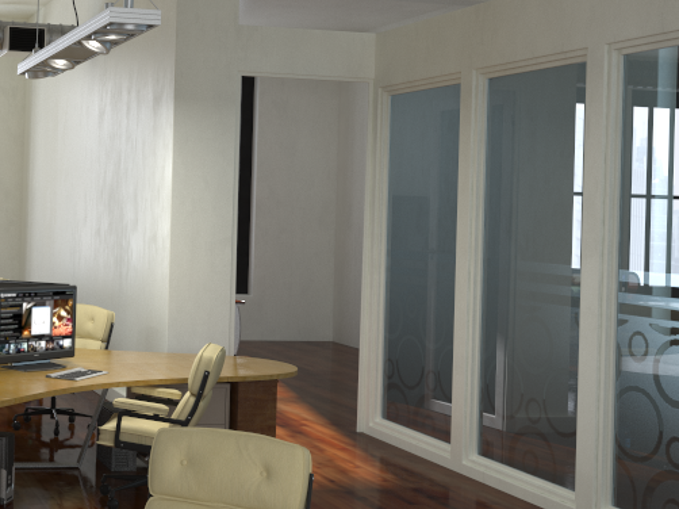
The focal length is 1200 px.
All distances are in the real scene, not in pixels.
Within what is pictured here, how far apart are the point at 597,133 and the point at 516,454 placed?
91.3 inches

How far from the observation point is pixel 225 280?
10.1m

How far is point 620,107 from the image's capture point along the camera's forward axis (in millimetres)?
7851

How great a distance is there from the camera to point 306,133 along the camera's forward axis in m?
17.9

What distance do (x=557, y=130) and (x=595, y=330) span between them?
1.37 m

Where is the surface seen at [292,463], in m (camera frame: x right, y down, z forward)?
(-0.18, 0.76, 4.52)

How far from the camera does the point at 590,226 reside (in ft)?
26.2

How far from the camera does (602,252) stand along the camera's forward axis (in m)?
7.92

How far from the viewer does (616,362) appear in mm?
7900

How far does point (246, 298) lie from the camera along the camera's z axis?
17.6m

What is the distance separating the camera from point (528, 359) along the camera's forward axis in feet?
28.6

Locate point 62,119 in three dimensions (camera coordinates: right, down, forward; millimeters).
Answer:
(-3190, -1574, 13791)

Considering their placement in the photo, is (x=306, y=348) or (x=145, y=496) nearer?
(x=145, y=496)

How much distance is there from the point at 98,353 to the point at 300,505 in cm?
475

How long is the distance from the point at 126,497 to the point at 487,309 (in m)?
3.02

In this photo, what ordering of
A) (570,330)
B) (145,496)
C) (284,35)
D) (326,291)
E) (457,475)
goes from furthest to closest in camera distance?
1. (326,291)
2. (284,35)
3. (457,475)
4. (570,330)
5. (145,496)

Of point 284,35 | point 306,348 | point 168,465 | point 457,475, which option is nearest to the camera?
point 168,465

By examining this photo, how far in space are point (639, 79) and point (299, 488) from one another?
417 cm

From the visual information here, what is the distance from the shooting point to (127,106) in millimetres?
11160

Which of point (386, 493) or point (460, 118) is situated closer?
point (386, 493)

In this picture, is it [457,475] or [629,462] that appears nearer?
[629,462]

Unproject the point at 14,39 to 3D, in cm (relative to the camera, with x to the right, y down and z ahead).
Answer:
(-325, -218, 1180)

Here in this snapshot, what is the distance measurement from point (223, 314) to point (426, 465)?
198 cm
